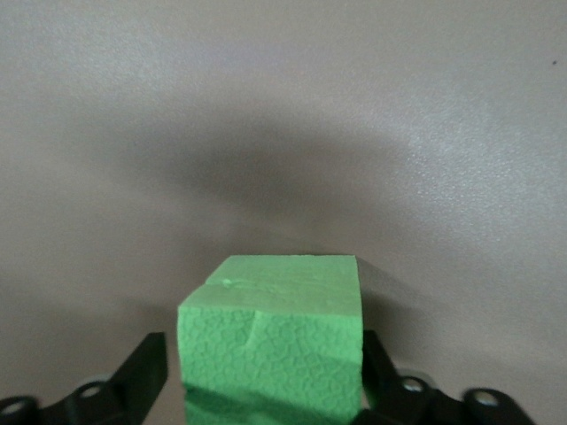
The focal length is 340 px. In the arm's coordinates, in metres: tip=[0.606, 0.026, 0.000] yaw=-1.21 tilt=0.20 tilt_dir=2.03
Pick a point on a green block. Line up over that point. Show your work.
Green block: pixel (270, 329)
Where the gripper would land: (263, 338)
Error right in the image ≈ 0.018 m
Error up in the image ≈ 0.034 m
Image right, in the arm's axes = (cos(yaw), sin(yaw)) = (cos(-1.21), sin(-1.21)) = (0.353, -0.936)
Image up, in the arm's axes = (-sin(yaw), cos(yaw)) = (0.936, 0.353)
Move = error right × image right + error up × image up = 0.018 × (0.353, -0.936) + 0.034 × (0.936, 0.353) = (0.038, -0.005) m
New position = tip + move = (0.606, 0.026) + (0.038, -0.005) = (0.644, 0.021) m
Distance to move = √(0.038² + (-0.005)²) = 0.038 m
Lined up to begin with (within 0.02 m)? 0.038 ≥ 0.02, so no
